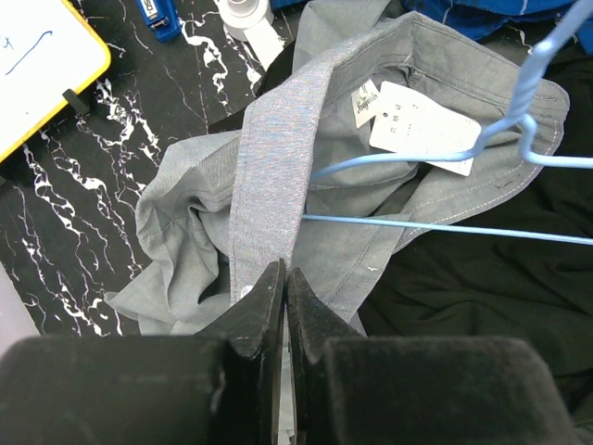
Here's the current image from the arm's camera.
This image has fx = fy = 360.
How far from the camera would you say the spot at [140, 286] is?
It's about 14.5 in away.
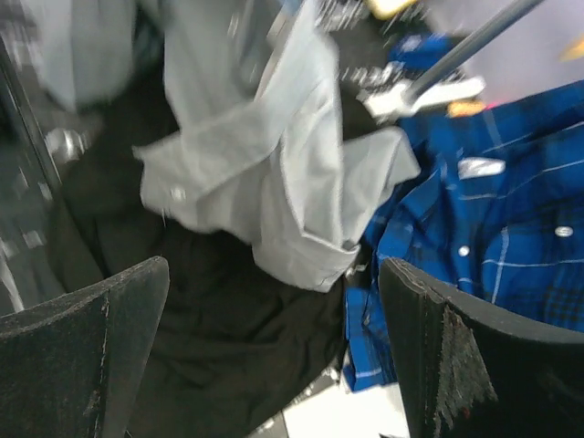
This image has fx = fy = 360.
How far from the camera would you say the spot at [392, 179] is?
It's about 18.2 in away.
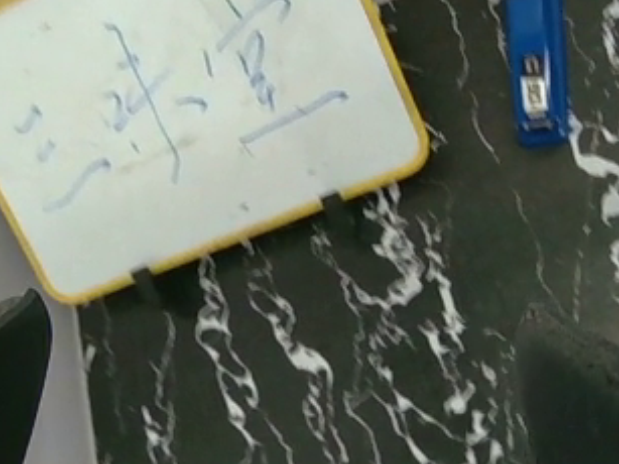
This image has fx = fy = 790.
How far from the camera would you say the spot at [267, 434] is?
It's about 20.7 in away.
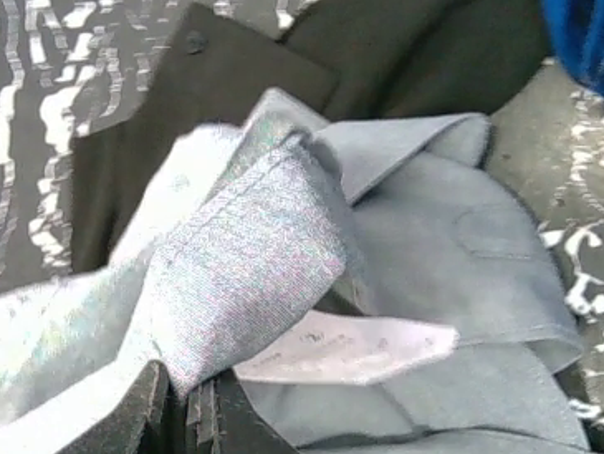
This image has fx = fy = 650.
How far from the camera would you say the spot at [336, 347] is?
It's about 7.7 in away.
